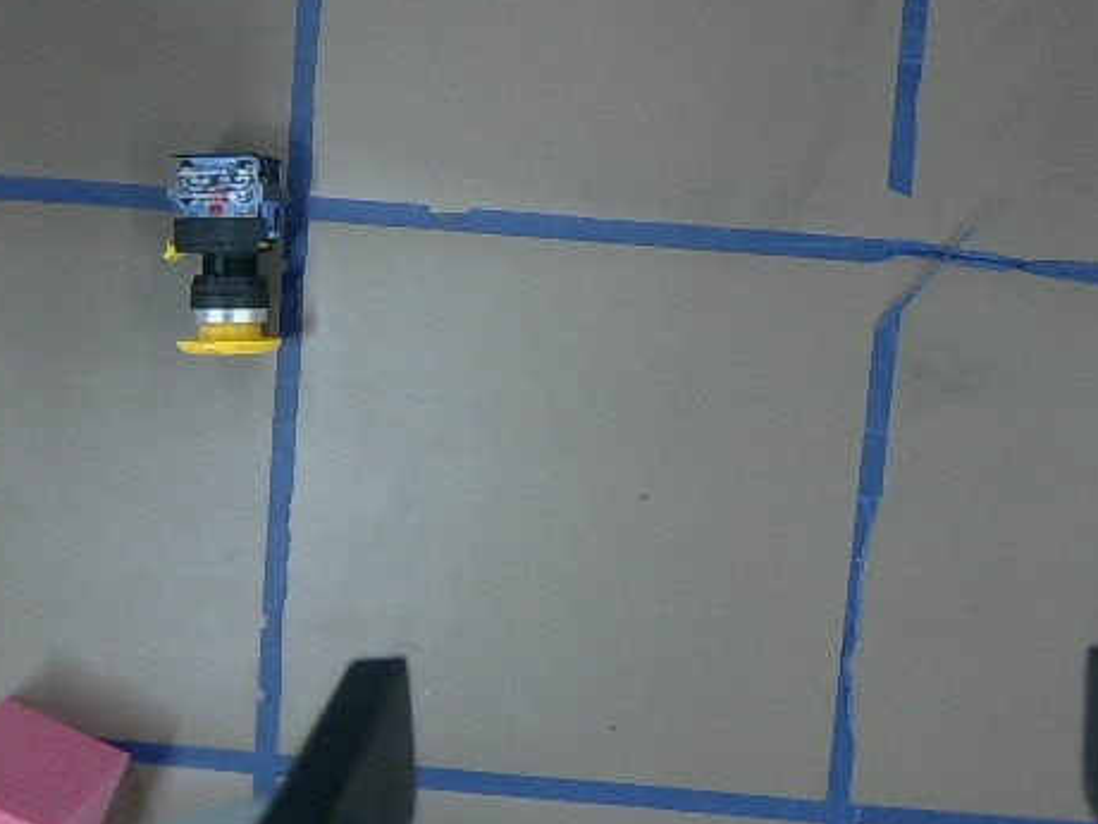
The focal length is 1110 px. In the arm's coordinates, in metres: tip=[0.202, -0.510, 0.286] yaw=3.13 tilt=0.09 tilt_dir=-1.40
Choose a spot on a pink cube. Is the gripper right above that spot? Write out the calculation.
Pink cube: at (20, 782)
Where the gripper would land: (707, 406)
Offset right in the picture ~ -0.270 m
Offset up in the picture ~ -0.137 m
Picture right, in the arm's axes = (cos(yaw), sin(yaw)) = (cos(3.13), sin(3.13)) = (-1.000, 0.012)
Picture up, in the arm's axes = (-sin(yaw), cos(yaw)) = (-0.012, -1.000)
Move = offset right * picture right + offset up * picture up = -0.270 * (-1.000, 0.012) + (-0.137) * (-0.012, -1.000) = (0.272, 0.134) m
New position = tip + move = (0.202, -0.510) + (0.272, 0.134) = (0.474, -0.376) m
Length of the move = sqrt(0.272**2 + 0.134**2) = 0.303 m
Lined up (within 0.02 m)? 0.303 >= 0.02, so no
